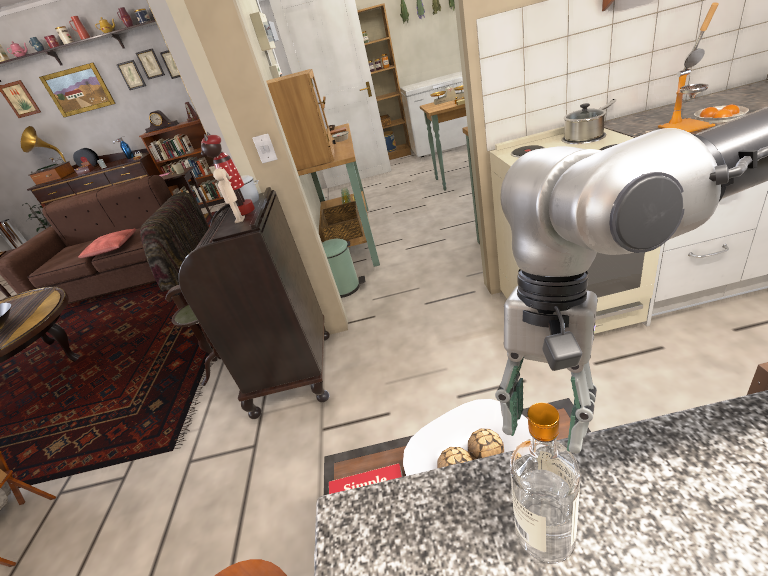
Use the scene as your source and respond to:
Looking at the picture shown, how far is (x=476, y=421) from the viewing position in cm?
123.1

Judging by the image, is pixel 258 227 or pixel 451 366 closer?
pixel 258 227

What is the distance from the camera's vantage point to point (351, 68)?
14.926 feet

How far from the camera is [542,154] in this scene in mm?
345

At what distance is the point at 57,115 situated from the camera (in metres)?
5.198

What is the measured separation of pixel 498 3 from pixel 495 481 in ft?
6.372

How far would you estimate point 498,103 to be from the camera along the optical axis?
6.493ft

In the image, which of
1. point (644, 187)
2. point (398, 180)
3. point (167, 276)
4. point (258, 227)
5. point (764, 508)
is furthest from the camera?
point (398, 180)

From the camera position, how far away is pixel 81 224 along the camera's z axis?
4.047m

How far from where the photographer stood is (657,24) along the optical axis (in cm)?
187.3

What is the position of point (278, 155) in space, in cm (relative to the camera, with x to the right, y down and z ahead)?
(-52.5, -65.9, 200.2)

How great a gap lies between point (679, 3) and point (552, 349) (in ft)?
7.720

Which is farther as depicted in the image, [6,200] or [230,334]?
[6,200]

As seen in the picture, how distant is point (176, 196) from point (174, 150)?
1.719 meters

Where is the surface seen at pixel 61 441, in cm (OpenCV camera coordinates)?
(-186.9, 89.0, 233.4)

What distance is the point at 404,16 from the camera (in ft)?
16.280

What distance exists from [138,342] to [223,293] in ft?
5.930

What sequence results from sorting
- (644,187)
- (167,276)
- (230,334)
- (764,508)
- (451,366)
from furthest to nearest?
(167,276) → (451,366) → (230,334) → (764,508) → (644,187)

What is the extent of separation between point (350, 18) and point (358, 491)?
15.873ft

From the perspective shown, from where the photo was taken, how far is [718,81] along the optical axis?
6.685 feet

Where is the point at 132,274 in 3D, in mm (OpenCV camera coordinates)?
(-2332, -125, 3733)

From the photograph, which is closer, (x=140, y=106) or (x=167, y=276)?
(x=167, y=276)

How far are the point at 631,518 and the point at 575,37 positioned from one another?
203.6cm
